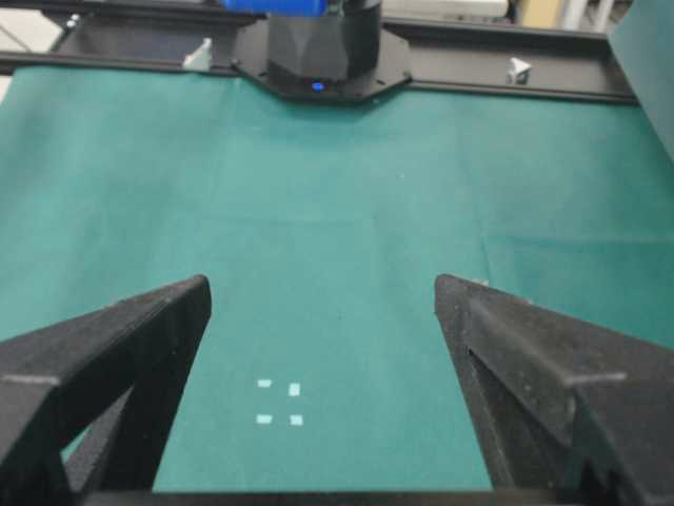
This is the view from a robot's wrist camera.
distance from camera to the spot at pixel (x=174, y=316) - 13.1 cm
the spot at pixel (x=320, y=240) distance to camera - 55.5 cm
the spot at pixel (x=523, y=446) z-depth - 12.0 cm
range to the spot at pixel (x=517, y=208) - 61.1 cm
closest to lens, the spot at pixel (x=319, y=157) or the spot at pixel (x=55, y=44) - the spot at pixel (x=319, y=157)
